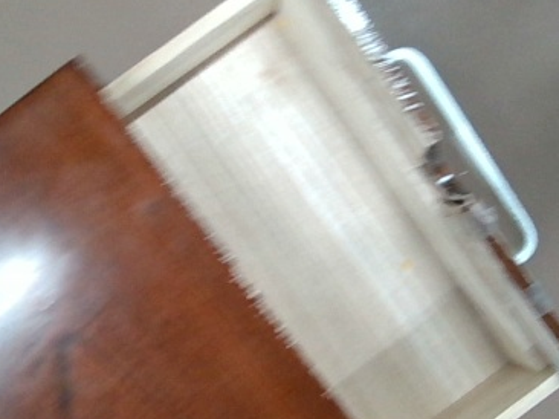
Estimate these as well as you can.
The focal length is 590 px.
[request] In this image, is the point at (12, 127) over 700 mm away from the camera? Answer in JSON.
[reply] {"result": false}
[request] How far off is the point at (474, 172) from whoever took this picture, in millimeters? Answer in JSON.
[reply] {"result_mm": 393}
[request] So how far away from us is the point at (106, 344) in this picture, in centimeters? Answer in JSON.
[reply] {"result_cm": 31.8}
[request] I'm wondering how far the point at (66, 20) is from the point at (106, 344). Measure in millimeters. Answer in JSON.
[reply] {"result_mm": 325}
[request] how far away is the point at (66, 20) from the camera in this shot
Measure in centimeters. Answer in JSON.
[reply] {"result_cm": 52.2}
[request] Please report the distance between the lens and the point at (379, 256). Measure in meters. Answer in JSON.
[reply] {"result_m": 0.428}
